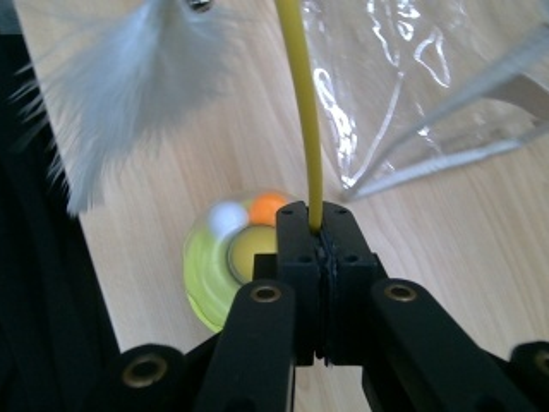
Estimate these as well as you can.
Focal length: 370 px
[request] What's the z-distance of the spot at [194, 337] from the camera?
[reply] 0.280 m
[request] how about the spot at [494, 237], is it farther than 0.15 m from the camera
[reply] yes
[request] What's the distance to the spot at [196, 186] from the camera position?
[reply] 0.303 m
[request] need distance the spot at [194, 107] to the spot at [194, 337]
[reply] 0.185 m
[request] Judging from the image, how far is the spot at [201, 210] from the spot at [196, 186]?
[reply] 0.020 m
